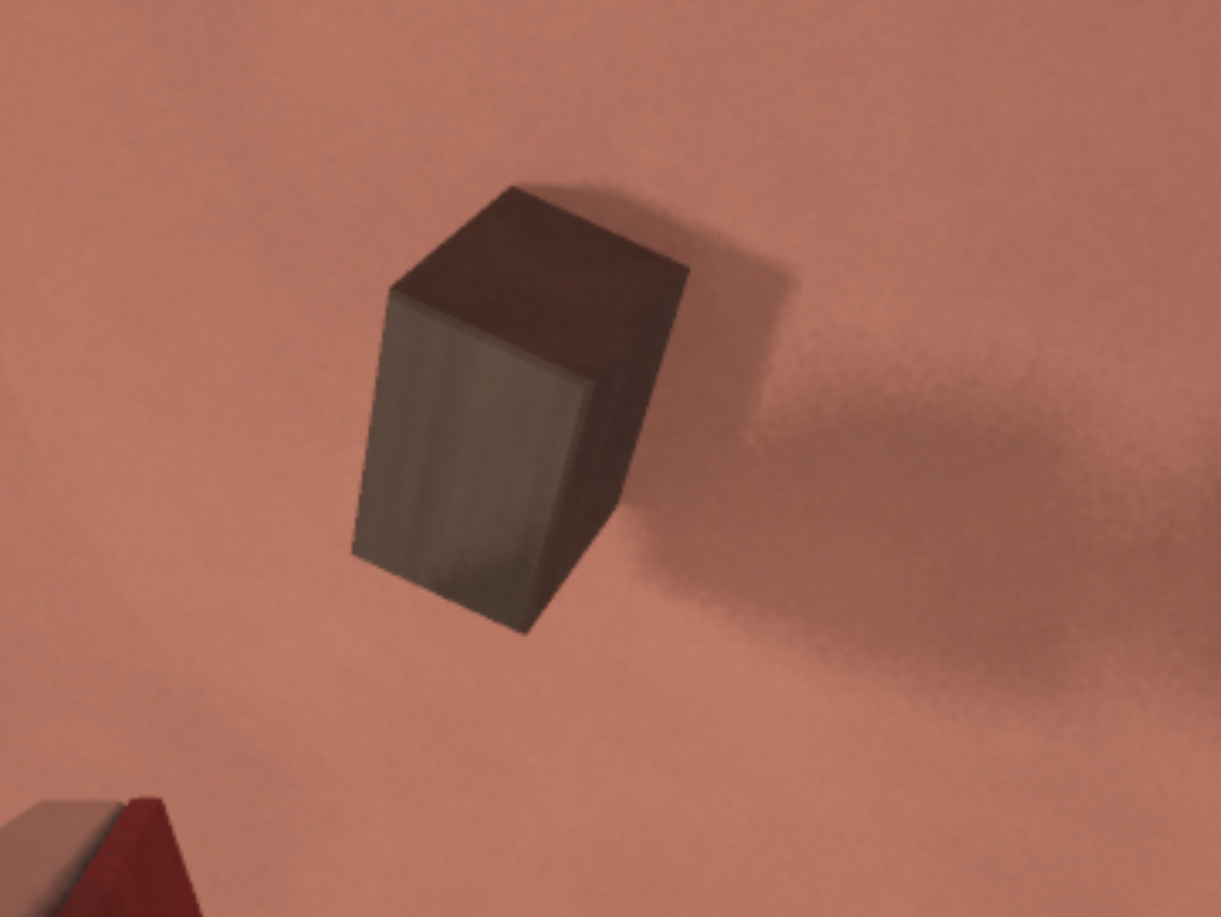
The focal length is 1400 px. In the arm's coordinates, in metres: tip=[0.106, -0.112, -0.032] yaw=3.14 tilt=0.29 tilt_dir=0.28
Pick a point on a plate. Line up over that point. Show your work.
Plate: at (901, 505)
Where the gripper would land: (876, 553)
Error right in the image: about 0.003 m
Error up in the image: about 0.006 m
Image right, in the arm's axes = (cos(yaw), sin(yaw)) = (cos(3.14), sin(3.14)) = (-1.000, 0.002)
Image up, in the arm's axes = (-sin(yaw), cos(yaw)) = (-0.002, -1.000)
Move = error right * image right + error up * image up = 0.003 * (-1.000, 0.002) + 0.006 * (-0.002, -1.000) = (-0.003, -0.006) m
Goal = tip + move = (0.106, -0.112) + (-0.003, -0.006) = (0.103, -0.118) m
Length of the move = sqrt((-0.003)^2 + (-0.006)^2) = 0.007 m
Lined up to begin with (within 0.02 m)? 0.007 < 0.02, so yes
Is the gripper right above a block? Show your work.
Block: at (512, 404)
Where the gripper would land: (876, 553)
Error right in the image: about -0.024 m
Error up in the image: about 0.026 m
Image right, in the arm's axes = (cos(yaw), sin(yaw)) = (cos(3.14), sin(3.14)) = (-1.000, 0.002)
Image up, in the arm's axes = (-sin(yaw), cos(yaw)) = (-0.002, -1.000)
Move = error right * image right + error up * image up = -0.024 * (-1.000, 0.002) + 0.026 * (-0.002, -1.000) = (0.024, -0.026) m
Goal = tip + move = (0.106, -0.112) + (0.024, -0.026) = (0.130, -0.138) m
Length of the move = sqrt(0.024^2 + (-0.026)^2) = 0.035 m
Lined up (within 0.02 m)? 0.035 >= 0.02, so no
